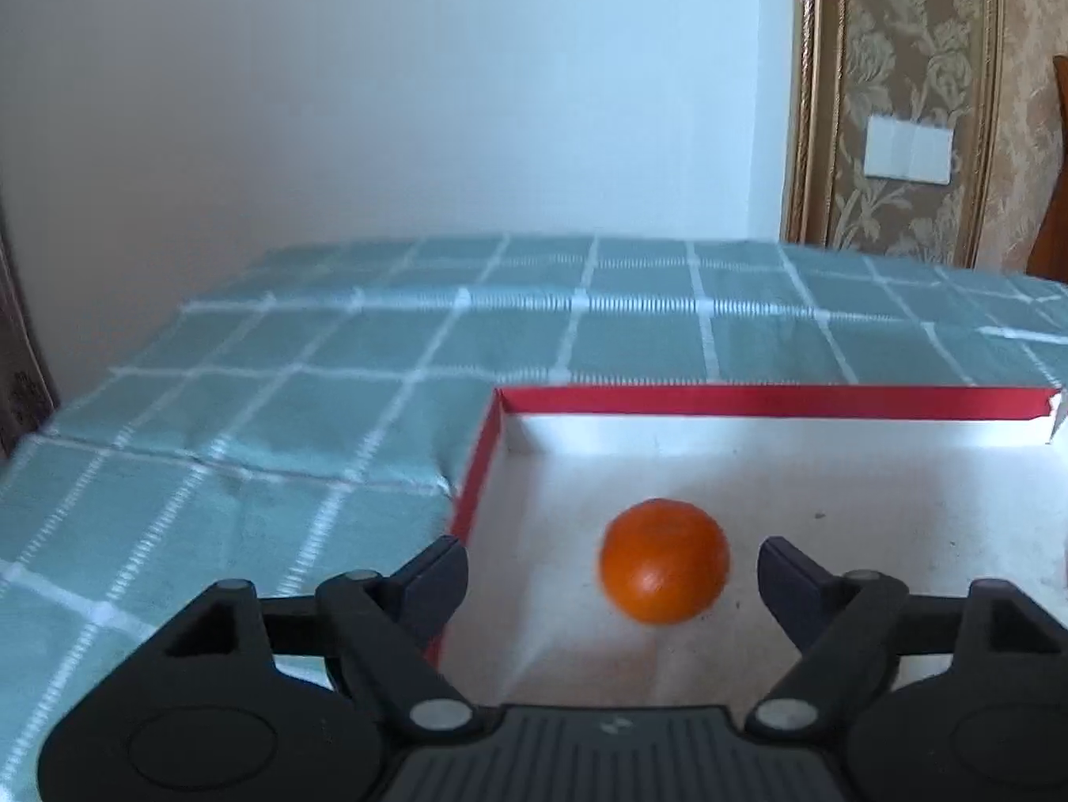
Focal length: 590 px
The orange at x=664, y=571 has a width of 4.2 cm.
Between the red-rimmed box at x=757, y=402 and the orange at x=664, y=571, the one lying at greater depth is the red-rimmed box.
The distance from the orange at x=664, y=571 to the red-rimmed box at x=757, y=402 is 11.8 cm.
